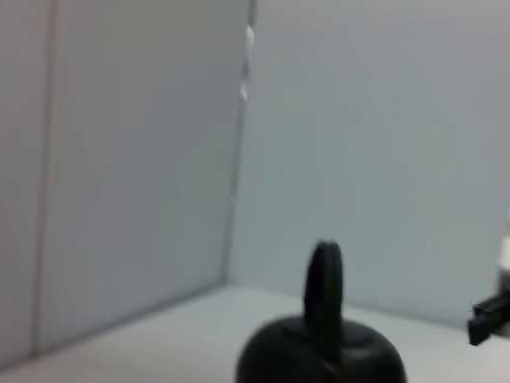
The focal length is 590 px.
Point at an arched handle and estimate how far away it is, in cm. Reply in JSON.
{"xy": [324, 278], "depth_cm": 41.9}
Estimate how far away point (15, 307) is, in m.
0.54
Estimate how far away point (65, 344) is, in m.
0.61
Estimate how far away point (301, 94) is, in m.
0.87
